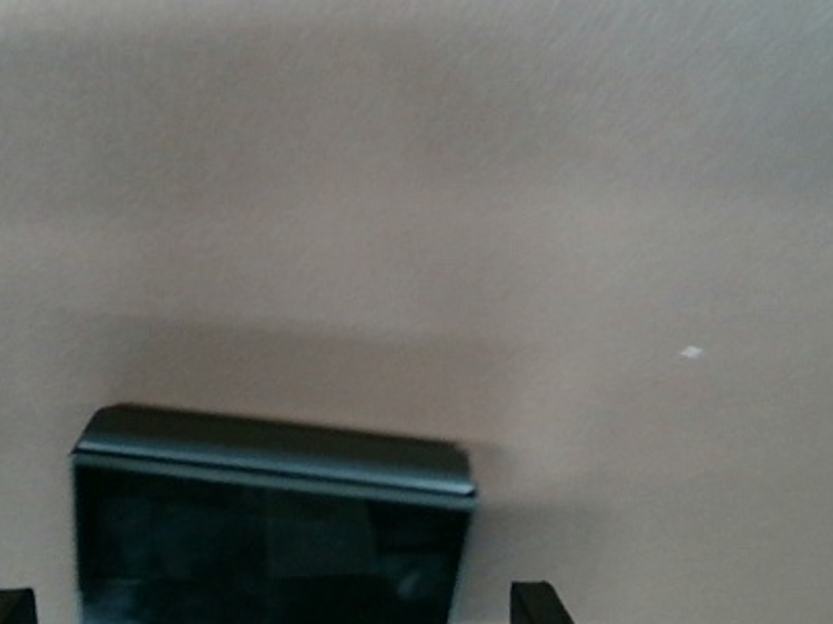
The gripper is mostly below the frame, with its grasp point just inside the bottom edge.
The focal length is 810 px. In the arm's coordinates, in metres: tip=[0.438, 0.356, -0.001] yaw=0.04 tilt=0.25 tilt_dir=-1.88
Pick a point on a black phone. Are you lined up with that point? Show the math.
Black phone: pixel (272, 523)
Going straight down, the gripper lands at: (275, 600)
Error right in the image ≈ 0.001 m
Error up in the image ≈ 0.027 m
Image right, in the arm's axes = (cos(yaw), sin(yaw)) = (cos(0.04), sin(0.04)) = (0.999, 0.040)
Image up, in the arm's axes = (-sin(yaw), cos(yaw)) = (-0.040, 0.999)
Move = error right × image right + error up × image up = 0.001 × (0.999, 0.040) + 0.027 × (-0.040, 0.999) = (0.000, 0.027) m
Goal = tip + move = (0.438, 0.356) + (0.000, 0.027) = (0.438, 0.383) m
Length of the move = √(0.000² + 0.027²) = 0.027 m
Lined up (within 0.02 m)? 0.027 ≥ 0.02, so no
